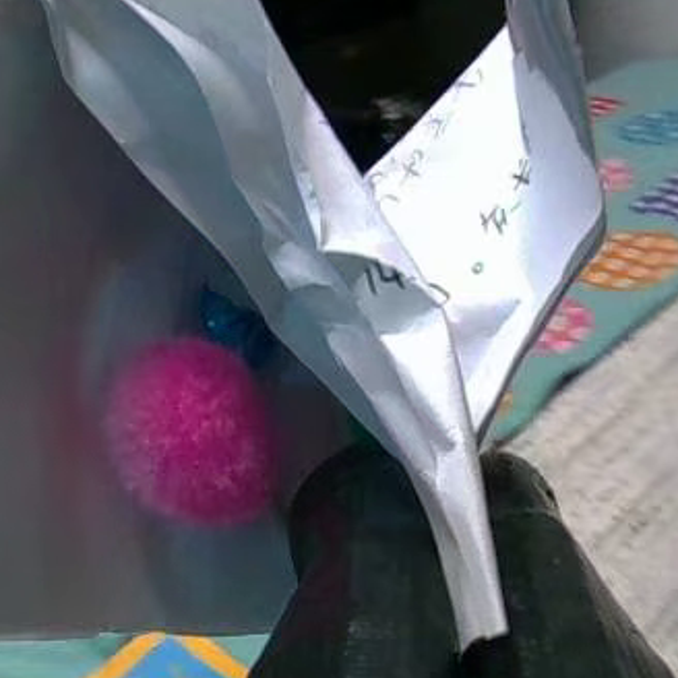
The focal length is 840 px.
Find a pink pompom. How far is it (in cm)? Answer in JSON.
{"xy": [187, 414], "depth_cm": 10.3}
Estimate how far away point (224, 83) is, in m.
0.076
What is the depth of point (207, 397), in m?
0.103
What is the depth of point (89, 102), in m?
0.078
